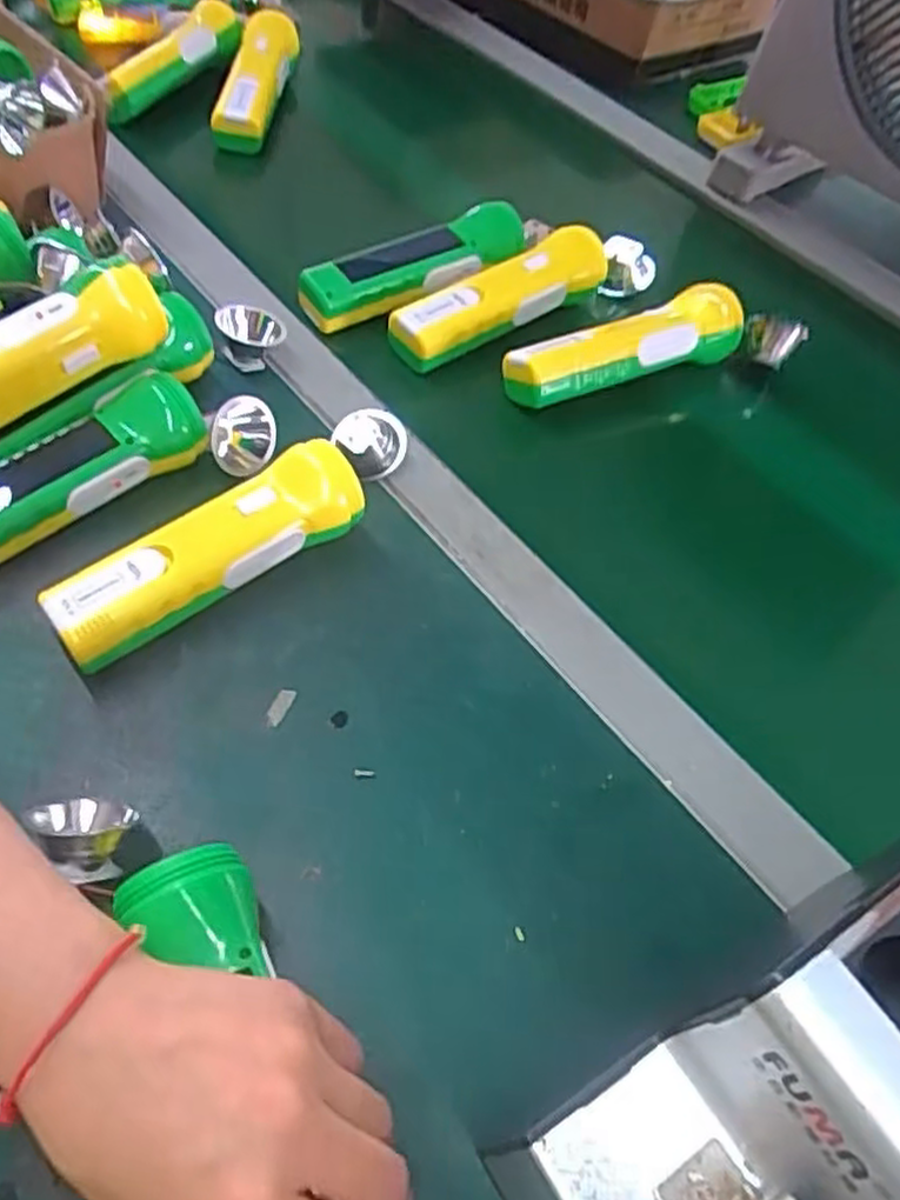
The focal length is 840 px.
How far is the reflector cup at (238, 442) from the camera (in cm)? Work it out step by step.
Endpoints: (241, 395), (241, 479)
True size ~ 4.8 cm
Size in the image = 479 - 395 = 84 px
Depth = focal length * true size / size in the image = 840 * 4.8 / 84 = 48.0 cm
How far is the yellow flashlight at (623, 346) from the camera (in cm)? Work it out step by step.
Endpoints: (501, 378), (745, 315)
True size ~ 16.6 cm
Size in the image = sqrt((745 - 501)**2 + (378 - 315)**2) = 252 px
Depth = focal length * true size / size in the image = 840 * 16.6 / 252 = 55.3 cm
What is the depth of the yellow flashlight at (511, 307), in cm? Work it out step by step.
Endpoints: (395, 351), (603, 244)
True size ~ 16.1 cm
Size in the image = sqrt((603 - 395)**2 + (351 - 244)**2) = 234 px
Depth = focal length * true size / size in the image = 840 * 16.1 / 234 = 57.8 cm
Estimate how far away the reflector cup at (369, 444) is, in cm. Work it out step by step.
Endpoints: (347, 414), (393, 474)
True size ~ 4.4 cm
Size in the image = sqrt((393 - 347)**2 + (474 - 414)**2) = 76 px
Depth = focal length * true size / size in the image = 840 * 4.4 / 76 = 48.6 cm
